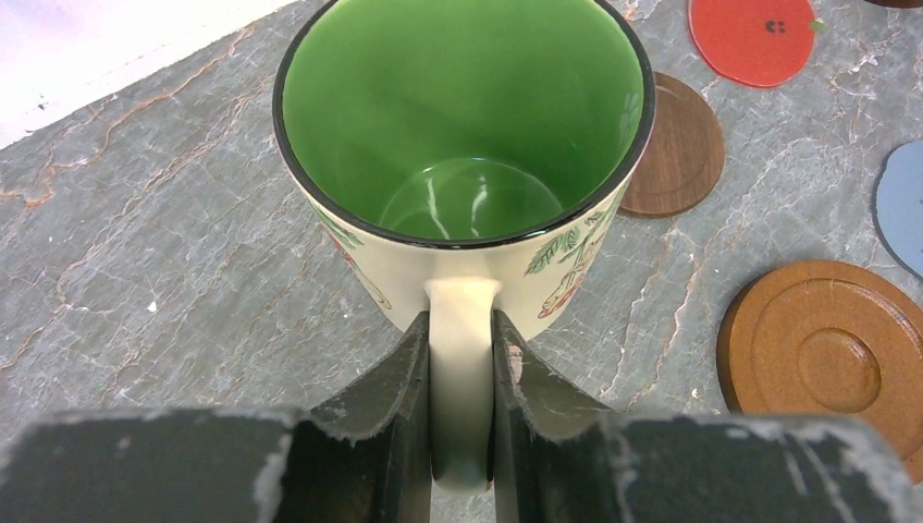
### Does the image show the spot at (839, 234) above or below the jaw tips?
The spot at (839, 234) appears above the jaw tips in the image.

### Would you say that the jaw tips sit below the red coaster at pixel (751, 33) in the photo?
Yes.

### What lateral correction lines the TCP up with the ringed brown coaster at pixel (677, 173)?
Something like 114 millimeters right.

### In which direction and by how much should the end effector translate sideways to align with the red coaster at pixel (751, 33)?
Something like 175 millimeters right.

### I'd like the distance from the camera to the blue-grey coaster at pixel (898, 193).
256 millimeters from the camera.

